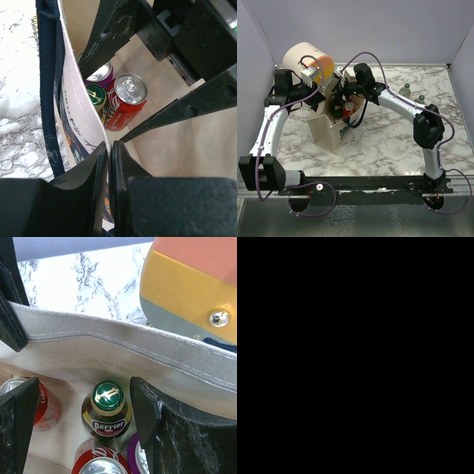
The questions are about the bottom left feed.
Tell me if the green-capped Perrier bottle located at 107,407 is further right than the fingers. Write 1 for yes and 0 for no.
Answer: 1
